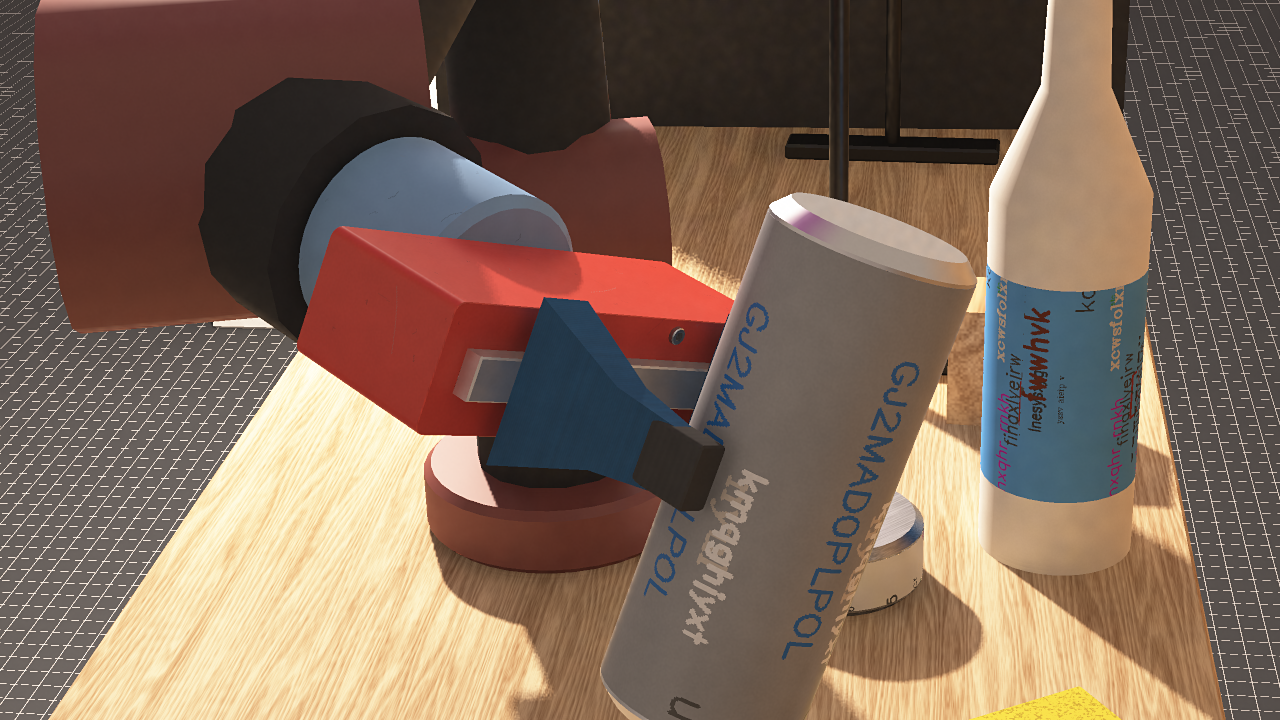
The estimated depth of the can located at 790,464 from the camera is 51.5 centimeters.
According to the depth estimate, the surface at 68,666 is 219.9 centimeters from the camera.
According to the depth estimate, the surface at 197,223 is 64.1 centimeters from the camera.
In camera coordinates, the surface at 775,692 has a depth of 53.3 centimeters.
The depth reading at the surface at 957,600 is 106.1 centimeters.
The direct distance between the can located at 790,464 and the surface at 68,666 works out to 181.1 centimeters.
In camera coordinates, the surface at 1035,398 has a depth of 104.6 centimeters.
